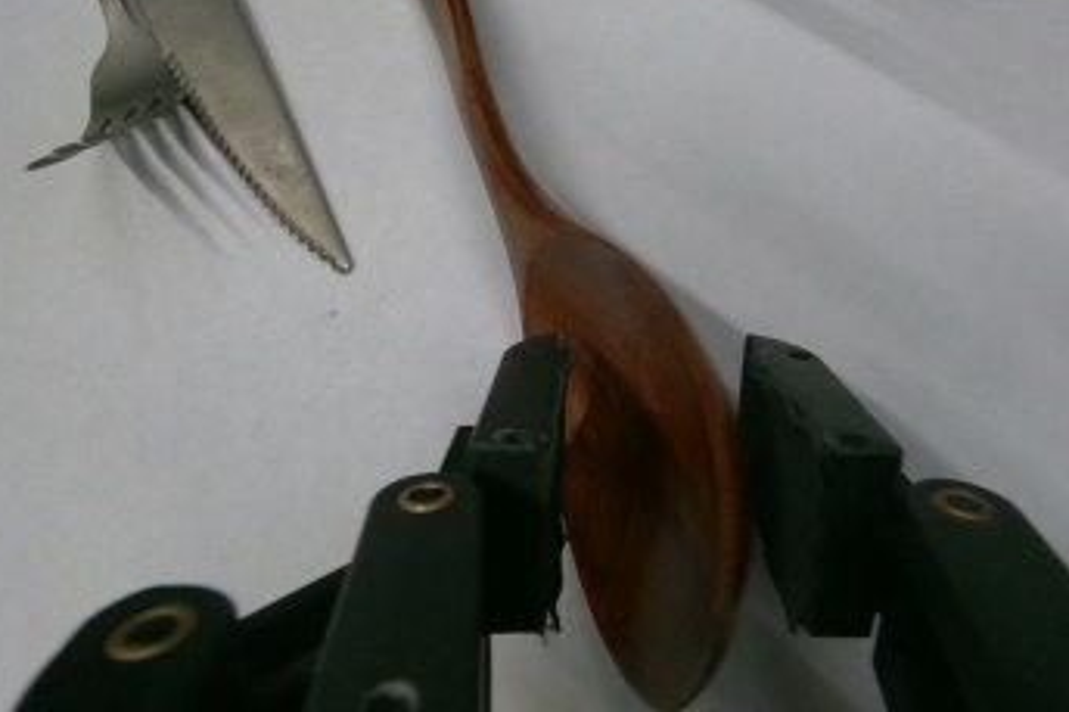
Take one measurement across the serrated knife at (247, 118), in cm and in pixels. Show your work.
True size ≈ 1.7 cm
Opposite edges: (212, 136), (284, 100)
Apparent size = √((284 - 212)² + (136 - 100)²) = 80 px
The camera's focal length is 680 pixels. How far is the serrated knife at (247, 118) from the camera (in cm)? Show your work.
Distance from the camera = focal length · true size / apparent size = 680 · 1.7 / 80 = 14.4 cm
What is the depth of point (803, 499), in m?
0.074
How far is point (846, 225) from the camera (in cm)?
12.1
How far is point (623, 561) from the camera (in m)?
0.089
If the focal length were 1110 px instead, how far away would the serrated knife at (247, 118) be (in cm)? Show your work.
Distance from the camera = focal length · true size / apparent size = 1110 · 1.7 / 80 = 23.6 cm
